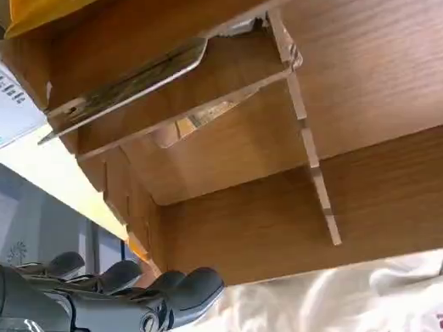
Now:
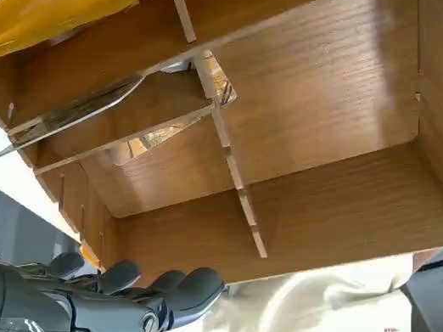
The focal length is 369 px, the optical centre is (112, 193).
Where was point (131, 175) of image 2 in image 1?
[176, 158]
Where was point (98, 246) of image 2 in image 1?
[145, 237]
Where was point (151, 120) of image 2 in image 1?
[213, 93]
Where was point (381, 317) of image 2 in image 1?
[433, 302]
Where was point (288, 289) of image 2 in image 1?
[331, 275]
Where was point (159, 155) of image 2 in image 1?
[209, 135]
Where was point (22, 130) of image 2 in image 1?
[63, 112]
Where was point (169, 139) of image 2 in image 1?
[221, 116]
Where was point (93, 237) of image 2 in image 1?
[139, 227]
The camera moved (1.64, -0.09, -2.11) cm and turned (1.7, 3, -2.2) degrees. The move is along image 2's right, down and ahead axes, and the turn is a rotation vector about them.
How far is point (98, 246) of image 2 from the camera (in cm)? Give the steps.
Match in image 1: (145, 237)
Lens distortion: small
Without the rotation = (145, 237) rotated by (-1.7, -3, 2.2) degrees = (124, 249)
Shift in x = 124 - 98 = 26 px
Pixels from centre = 124 - 112 = 12 px
Depth = (focal length · move right - pixels from centre · move ahead) / shift = (369 · 1.64 - 12 · (-2.11)) / 26 = (605.16 - (-25.32)) / 26 = 630.48 / 26 = 24.2 cm
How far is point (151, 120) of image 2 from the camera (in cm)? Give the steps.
Match in image 1: (213, 93)
Lens distortion: small
Without the rotation = (213, 93) rotated by (-1.7, -3, 2.2) degrees = (195, 109)
Shift in x = 195 - 151 = 44 px
Pixels from centre = 195 - 112 = 83 px
Depth = (focal length · move right - pixels from centre · move ahead) / shift = (369 · 1.64 - 83 · (-2.11)) / 44 = (605.16 - (-175.13)) / 44 = 780.29 / 44 = 17.7 cm
